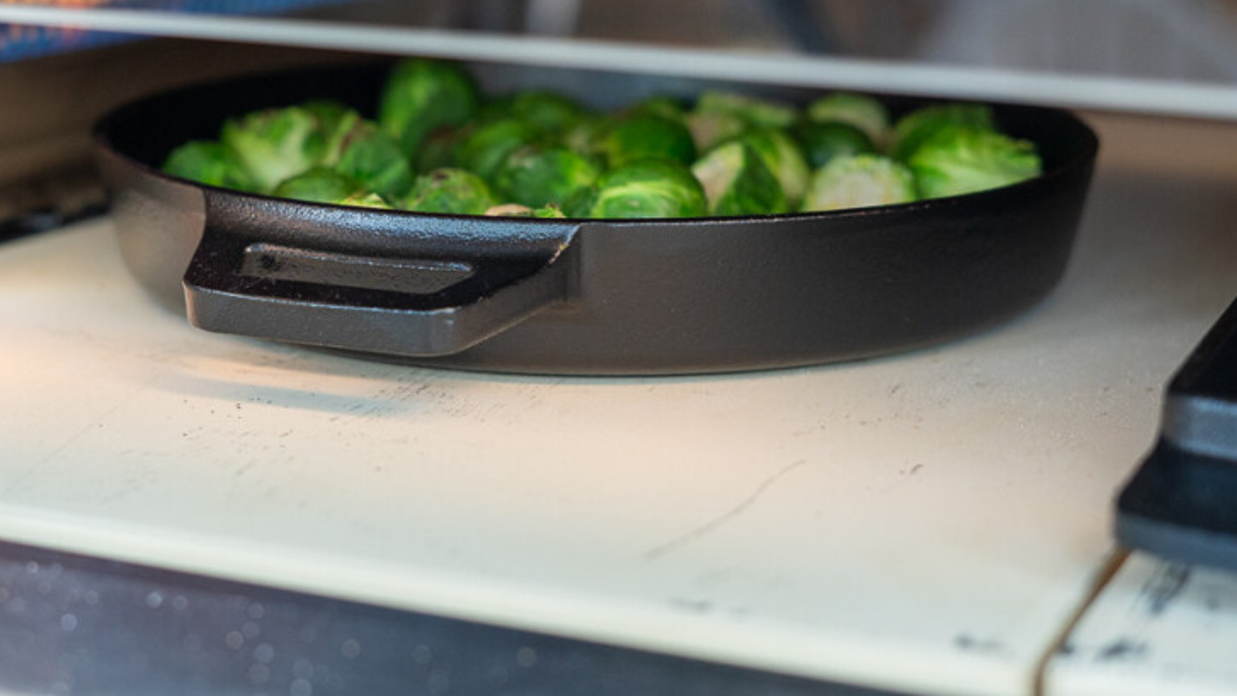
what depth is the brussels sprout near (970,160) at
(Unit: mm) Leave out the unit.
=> 768
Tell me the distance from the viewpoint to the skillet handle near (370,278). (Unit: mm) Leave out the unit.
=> 673
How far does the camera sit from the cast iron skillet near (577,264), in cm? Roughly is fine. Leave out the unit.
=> 67
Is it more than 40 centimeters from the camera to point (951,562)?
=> yes
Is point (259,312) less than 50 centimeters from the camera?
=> no
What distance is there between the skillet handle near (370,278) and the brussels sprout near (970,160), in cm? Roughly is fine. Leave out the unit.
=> 20
